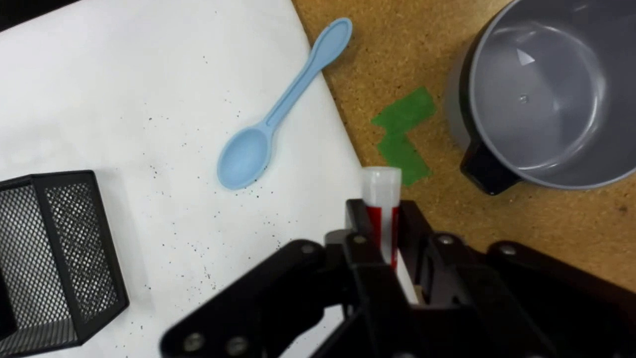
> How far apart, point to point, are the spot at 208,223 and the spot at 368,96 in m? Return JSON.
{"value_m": 0.155}
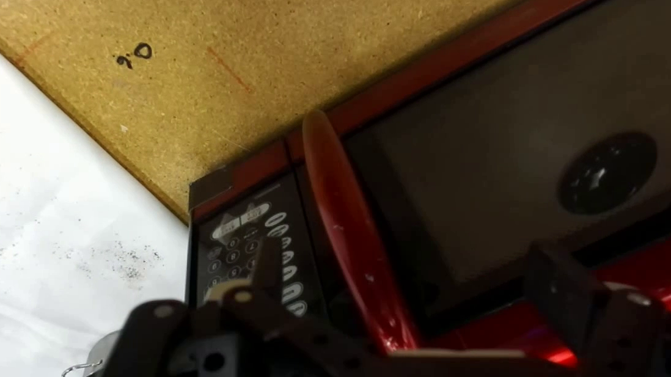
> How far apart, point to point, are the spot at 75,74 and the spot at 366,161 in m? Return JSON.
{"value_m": 0.241}
